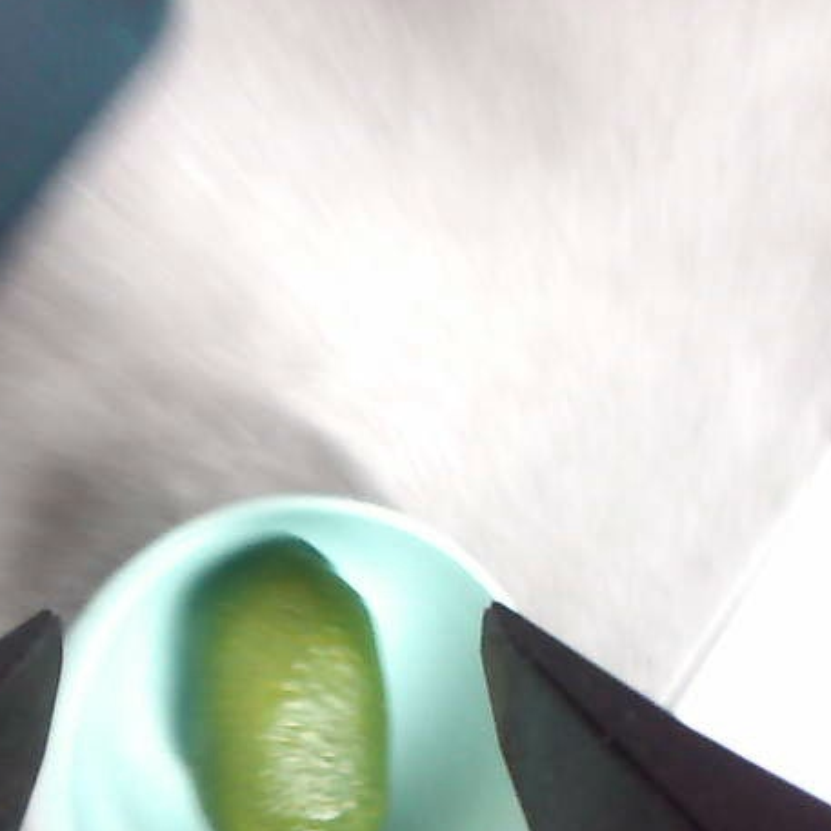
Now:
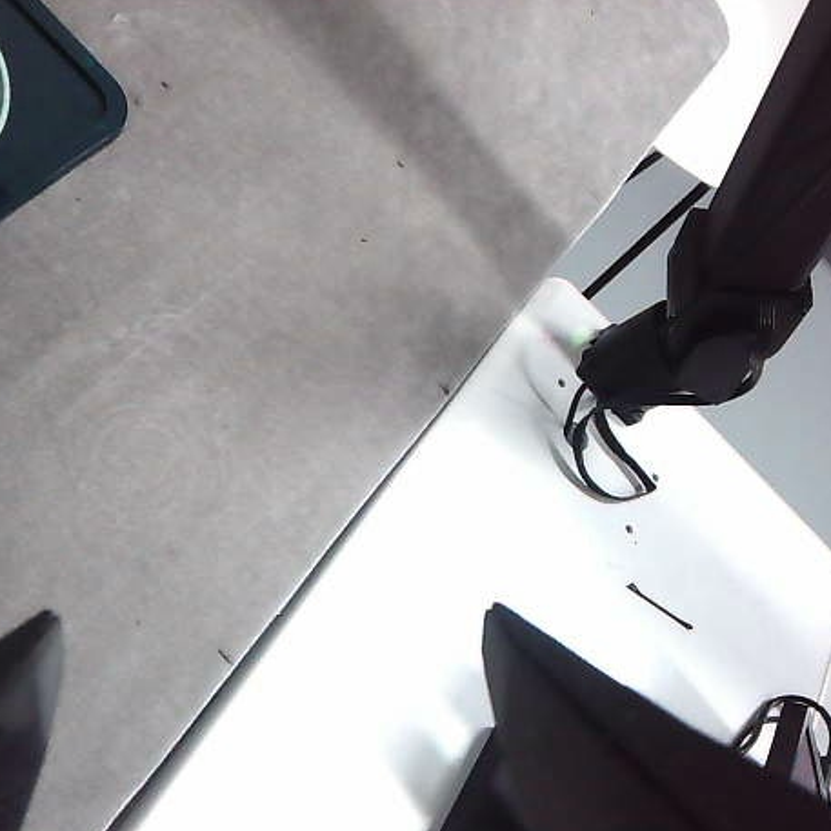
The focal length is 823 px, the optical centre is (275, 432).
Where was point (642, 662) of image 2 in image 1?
out of view
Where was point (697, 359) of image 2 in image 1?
out of view
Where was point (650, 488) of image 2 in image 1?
out of view
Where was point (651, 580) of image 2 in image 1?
out of view
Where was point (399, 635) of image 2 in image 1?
out of view
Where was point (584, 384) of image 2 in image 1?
out of view
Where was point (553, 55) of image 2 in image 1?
out of view
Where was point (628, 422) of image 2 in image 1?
out of view
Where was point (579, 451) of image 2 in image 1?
out of view
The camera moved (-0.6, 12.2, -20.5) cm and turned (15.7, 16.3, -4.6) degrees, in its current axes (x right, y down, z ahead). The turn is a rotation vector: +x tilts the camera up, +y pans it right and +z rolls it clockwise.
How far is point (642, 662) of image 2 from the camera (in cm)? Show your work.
Match in image 1: out of view, so can't triangulate
Depth by eye ≈ 51.6 cm
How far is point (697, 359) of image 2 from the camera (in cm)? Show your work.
Match in image 1: out of view, so can't triangulate
Depth by eye ≈ 47.6 cm
